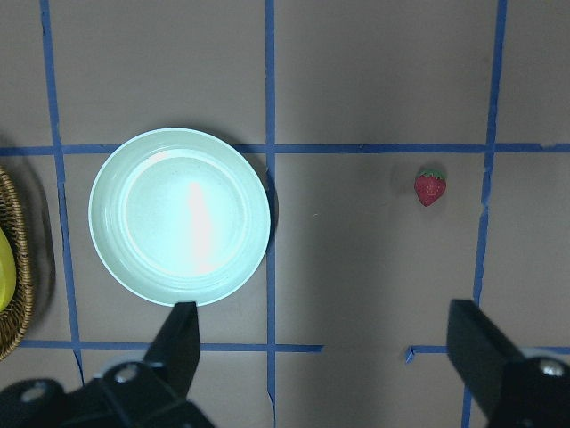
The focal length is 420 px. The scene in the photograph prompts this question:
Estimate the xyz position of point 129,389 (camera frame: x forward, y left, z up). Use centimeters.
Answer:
(9.5, 3.7, -4.0)

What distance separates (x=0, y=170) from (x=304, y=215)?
326 mm

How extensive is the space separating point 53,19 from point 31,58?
0.049m

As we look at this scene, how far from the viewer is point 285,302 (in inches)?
19.31

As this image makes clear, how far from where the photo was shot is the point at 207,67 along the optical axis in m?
0.444

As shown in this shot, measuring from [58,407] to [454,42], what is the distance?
0.462 m

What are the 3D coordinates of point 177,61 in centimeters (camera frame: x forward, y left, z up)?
(44.4, 12.2, 16.1)

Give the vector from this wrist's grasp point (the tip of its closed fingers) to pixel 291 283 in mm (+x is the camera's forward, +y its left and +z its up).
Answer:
(327, 12, -45)

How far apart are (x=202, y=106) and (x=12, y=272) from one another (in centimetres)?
28.2

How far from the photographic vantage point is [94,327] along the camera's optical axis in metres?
0.504

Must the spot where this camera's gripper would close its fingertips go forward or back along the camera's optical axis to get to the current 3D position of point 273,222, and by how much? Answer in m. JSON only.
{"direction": "forward", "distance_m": 0.314}

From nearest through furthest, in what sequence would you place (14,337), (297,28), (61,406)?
(61,406)
(297,28)
(14,337)

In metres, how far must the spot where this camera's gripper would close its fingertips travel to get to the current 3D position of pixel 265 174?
0.317

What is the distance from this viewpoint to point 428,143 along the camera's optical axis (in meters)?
0.453

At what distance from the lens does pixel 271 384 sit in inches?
20.12

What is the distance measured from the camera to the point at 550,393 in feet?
0.303

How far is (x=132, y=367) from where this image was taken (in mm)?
103

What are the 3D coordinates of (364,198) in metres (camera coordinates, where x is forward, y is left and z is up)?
(0.465, -0.081, 0.016)

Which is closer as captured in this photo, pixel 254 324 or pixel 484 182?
pixel 484 182

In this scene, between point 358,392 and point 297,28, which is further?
point 358,392

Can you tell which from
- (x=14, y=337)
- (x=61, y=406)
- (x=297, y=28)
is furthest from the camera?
(x=14, y=337)

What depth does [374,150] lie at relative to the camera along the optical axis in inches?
17.94

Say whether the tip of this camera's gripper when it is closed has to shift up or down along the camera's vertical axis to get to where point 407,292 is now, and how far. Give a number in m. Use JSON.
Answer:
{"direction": "down", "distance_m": 0.055}

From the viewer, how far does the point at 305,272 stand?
1.585 ft

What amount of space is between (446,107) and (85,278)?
45.5cm

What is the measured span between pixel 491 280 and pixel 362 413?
225 millimetres

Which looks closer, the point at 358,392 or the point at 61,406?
the point at 61,406
